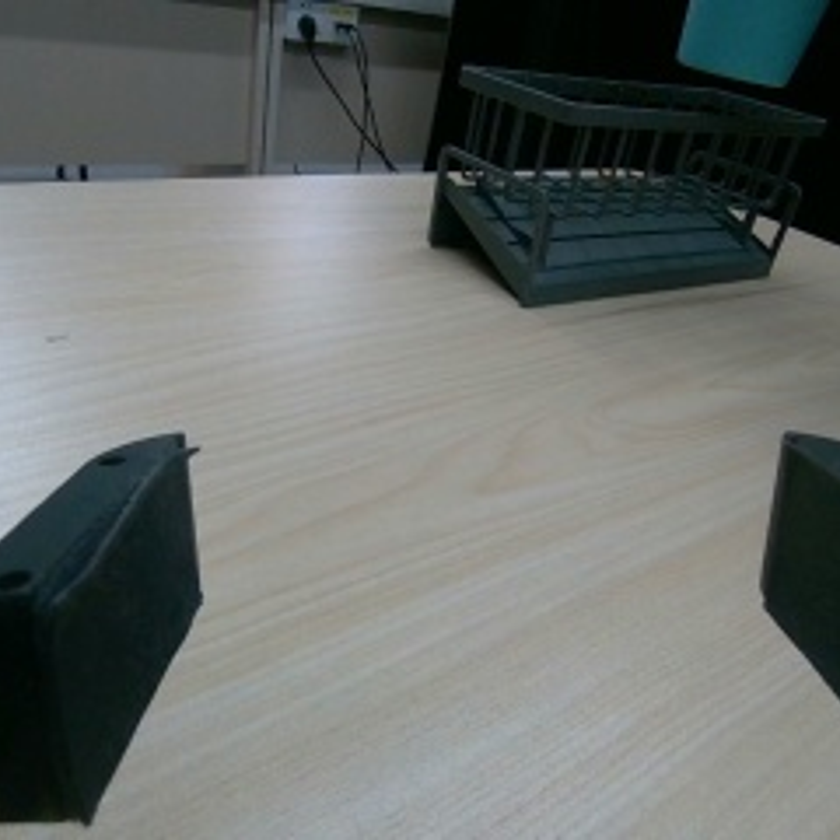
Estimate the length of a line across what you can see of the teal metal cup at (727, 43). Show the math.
True size ≈ 6.2 cm
Endpoints: (680, 43), (806, 43)
Size in pixels = 806 − 680 = 126 px
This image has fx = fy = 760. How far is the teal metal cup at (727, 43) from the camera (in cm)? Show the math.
Distance = focal length × true size ÷ size in pixels = 760 × 6.2 ÷ 126 = 37.4 cm
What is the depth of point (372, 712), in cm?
18.3
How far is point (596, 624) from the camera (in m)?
0.22
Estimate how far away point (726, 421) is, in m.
0.35
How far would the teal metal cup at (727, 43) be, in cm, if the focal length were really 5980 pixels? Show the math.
Distance = focal length × true size ÷ size in pixels = 5980 × 6.2 ÷ 126 = 294.3 cm
